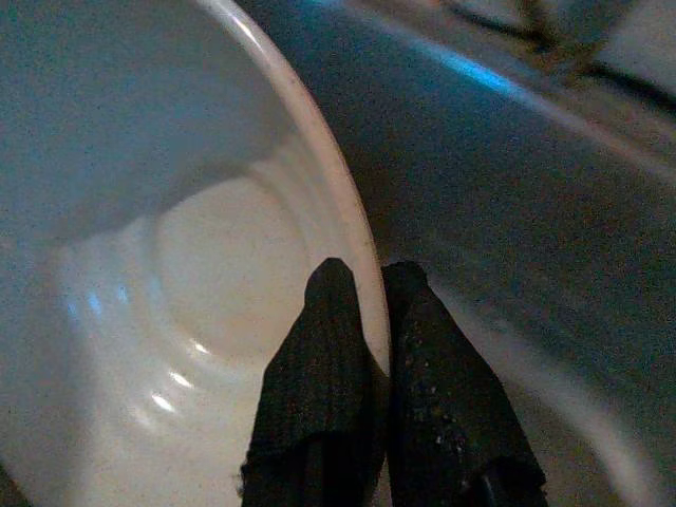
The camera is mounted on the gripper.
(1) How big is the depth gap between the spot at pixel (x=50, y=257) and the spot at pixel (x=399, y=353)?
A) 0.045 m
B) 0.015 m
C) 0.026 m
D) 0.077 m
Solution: D
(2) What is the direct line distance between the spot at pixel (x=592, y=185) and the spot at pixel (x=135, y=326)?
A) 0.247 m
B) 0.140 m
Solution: A
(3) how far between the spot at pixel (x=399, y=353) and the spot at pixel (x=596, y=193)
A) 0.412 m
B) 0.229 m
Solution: B
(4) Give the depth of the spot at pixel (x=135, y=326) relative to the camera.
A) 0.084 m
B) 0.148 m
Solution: B
